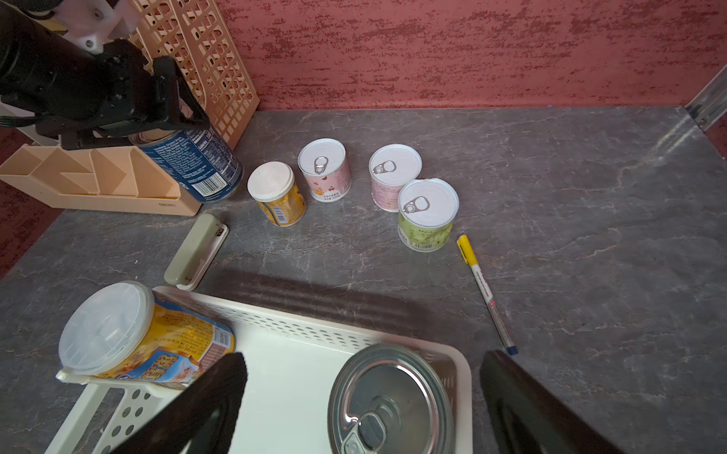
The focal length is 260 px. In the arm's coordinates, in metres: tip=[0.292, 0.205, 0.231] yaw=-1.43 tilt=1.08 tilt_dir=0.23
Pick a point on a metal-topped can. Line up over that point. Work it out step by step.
Metal-topped can: pixel (389, 401)
Where the gripper would land: (383, 390)
Error right in the picture ≈ 0.004 m
Error up in the picture ≈ -0.007 m
Picture right, in the arm's axes = (cos(yaw), sin(yaw)) = (cos(-1.43), sin(-1.43)) = (0.140, -0.990)
Picture up, in the arm's axes = (-sin(yaw), cos(yaw)) = (0.990, 0.140)
Move = error right × picture right + error up × picture up = 0.004 × (0.140, -0.990) + (-0.007) × (0.990, 0.140) = (-0.006, -0.005) m
Goal = tip + move = (0.292, 0.205) + (-0.006, -0.005) = (0.286, 0.200) m
Length of the move = √((-0.006)² + (-0.005)²) = 0.008 m
Already lined up (within 0.02 m)? 0.008 < 0.02, so yes
